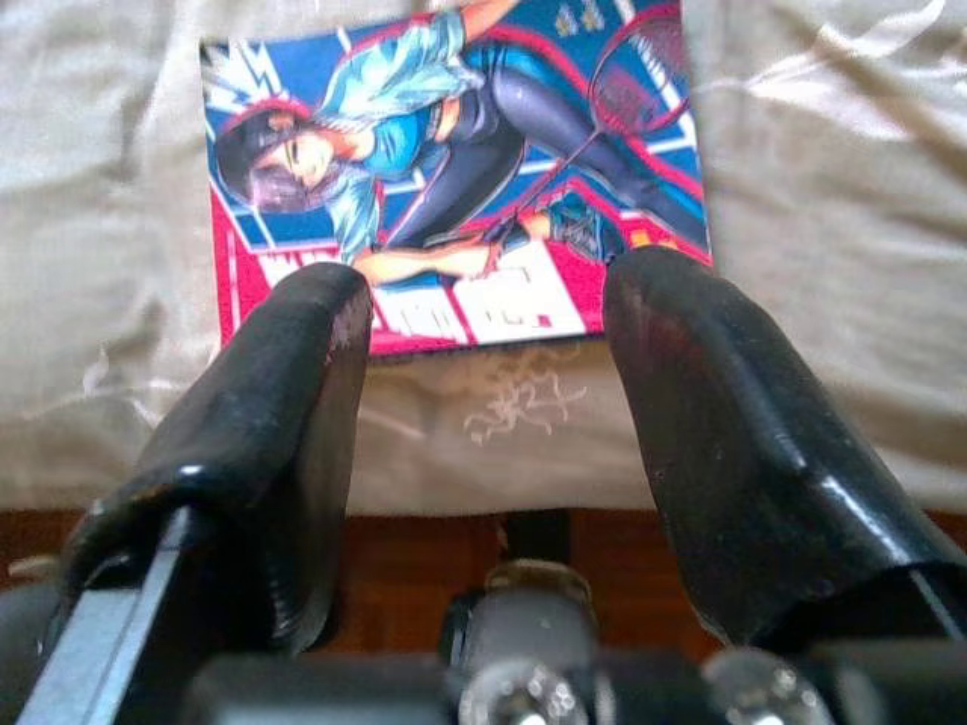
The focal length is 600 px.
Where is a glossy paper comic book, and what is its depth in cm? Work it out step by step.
Pixel: (472, 154)
Edge pixels: (211, 200), (695, 152)
Apparent size = √((695 − 211)² + (200 − 152)²) = 486 px
Physical size ≈ 21.0 cm
Depth = focal length × physical size / apparent size = 600 × 21.0 / 486 = 25.9 cm
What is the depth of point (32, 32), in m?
0.298
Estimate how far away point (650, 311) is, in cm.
8.0
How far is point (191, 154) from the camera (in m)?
0.285
